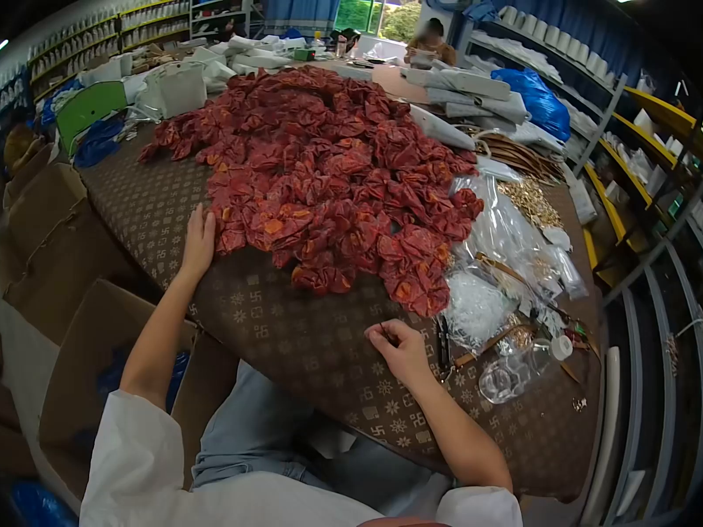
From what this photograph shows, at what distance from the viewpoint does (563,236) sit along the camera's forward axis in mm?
690

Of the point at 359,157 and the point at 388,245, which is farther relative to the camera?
the point at 359,157

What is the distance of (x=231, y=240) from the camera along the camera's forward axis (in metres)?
0.463

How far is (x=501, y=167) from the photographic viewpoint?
0.829 metres

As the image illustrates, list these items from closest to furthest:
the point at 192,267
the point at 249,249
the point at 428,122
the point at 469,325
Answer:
the point at 192,267 → the point at 469,325 → the point at 249,249 → the point at 428,122

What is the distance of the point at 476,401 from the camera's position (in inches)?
14.74

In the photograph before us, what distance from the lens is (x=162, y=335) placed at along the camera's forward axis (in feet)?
0.967

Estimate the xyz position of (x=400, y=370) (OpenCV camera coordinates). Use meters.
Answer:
(0.068, 0.147, 0.347)

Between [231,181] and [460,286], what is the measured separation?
49.1cm

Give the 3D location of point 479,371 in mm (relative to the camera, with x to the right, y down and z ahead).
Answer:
(226, 190, 410)

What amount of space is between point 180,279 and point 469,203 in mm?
620

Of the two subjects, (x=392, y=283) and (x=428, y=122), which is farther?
(x=428, y=122)

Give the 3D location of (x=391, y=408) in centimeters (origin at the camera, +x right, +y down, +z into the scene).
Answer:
(6.1, 21.7, 35.8)

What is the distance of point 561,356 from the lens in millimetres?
251

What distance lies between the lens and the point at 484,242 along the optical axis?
57.1cm

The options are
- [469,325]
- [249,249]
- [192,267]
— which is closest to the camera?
[192,267]

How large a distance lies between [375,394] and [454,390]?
0.444 feet

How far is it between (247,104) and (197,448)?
2.951 ft

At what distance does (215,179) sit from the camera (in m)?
0.581

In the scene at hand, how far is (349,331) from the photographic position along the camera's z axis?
0.427m

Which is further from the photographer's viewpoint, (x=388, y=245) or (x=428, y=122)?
(x=428, y=122)

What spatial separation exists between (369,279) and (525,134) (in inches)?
45.51

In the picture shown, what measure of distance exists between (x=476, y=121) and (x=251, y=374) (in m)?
1.404
